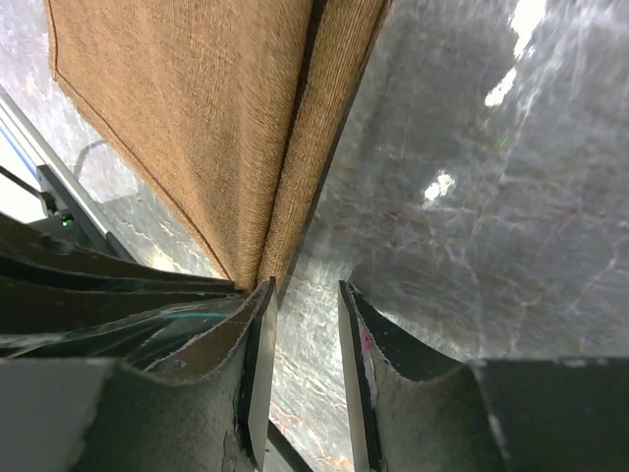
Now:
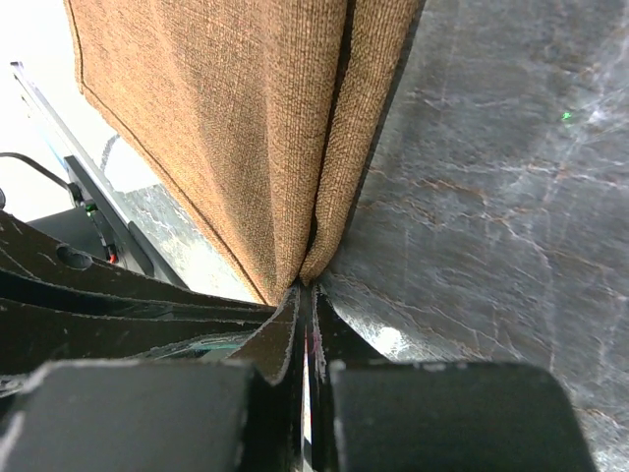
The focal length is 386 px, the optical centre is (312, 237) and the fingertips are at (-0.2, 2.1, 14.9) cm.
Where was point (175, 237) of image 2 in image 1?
[158, 248]
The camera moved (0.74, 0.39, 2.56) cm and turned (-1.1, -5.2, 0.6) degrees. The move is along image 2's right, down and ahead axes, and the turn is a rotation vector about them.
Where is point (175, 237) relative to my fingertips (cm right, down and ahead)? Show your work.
Same point in image 1: (158, 248)
Lens distortion: small
With the camera's turn undone = (158, 248) rotated by (1.1, 5.2, -0.6) degrees = (197, 242)
Disparity in x = 197 - 175 = 22 px
Pixels from centre = 197 - 312 = -115 px
Depth = (focal length * move right - pixels from centre * move ahead) / disparity = (386 * 0.74 - (-115) * 2.56) / 22 = (285.64 - (-294.4)) / 22 = 580.04 / 22 = 26.4 cm
Right of the camera = (x - centre x) * depth / focal length = (175 - 312) * 26.4 / 386 = -9.4 cm
Down from the camera = (y - centre y) * depth / focal length = (237 - 237) * 26.4 / 386 = 0.0 cm
From the fingertips = (right, down, depth) - fingertips = (-9.4, 0.0, 26.4) - (-0.2, 2.1, 14.9) = (-9.2, -2.1, 11.5) cm
Would closing now pinch that exact spot? no
